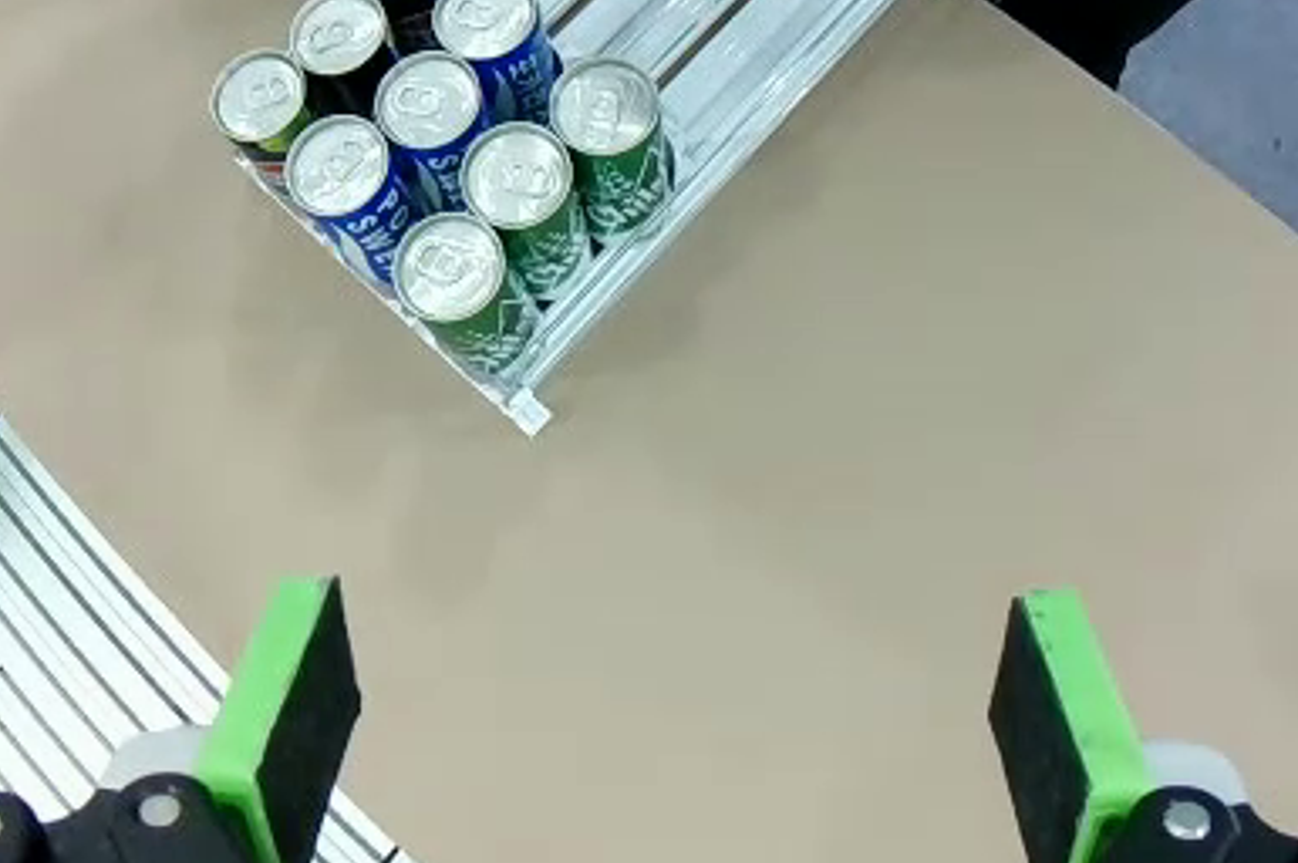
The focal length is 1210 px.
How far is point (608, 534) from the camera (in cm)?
63.8
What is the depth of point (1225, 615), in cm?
59.9
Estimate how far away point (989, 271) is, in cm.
66.6
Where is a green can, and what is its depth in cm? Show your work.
Pixel: (517, 176)
Edge pixels: (497, 231), (571, 179)
Size in pixels = √((571 − 497)² + (231 − 179)²) = 90 px
True size ≈ 4.2 cm
Depth = focal length × true size / size in pixels = 1210 × 4.2 / 90 = 56.5 cm
